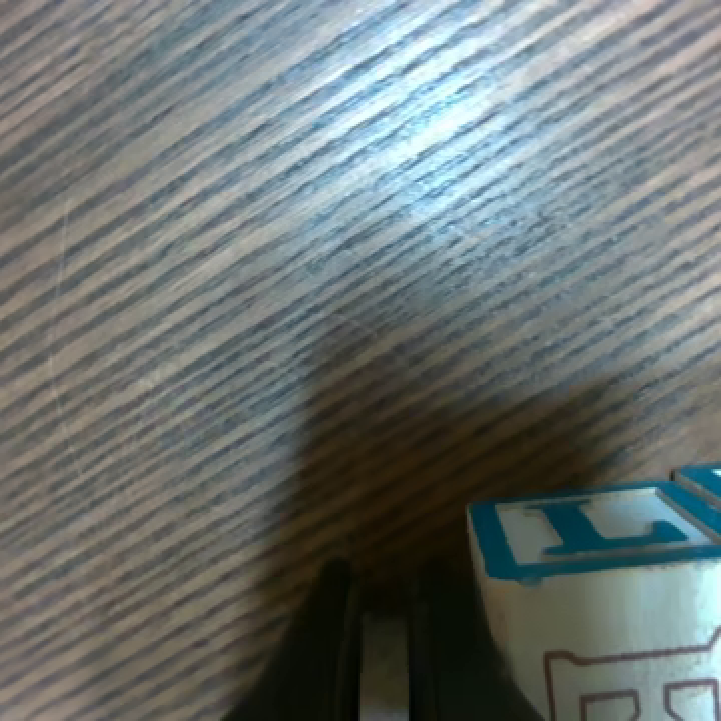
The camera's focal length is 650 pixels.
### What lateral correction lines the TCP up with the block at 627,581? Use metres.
0.027 metres right

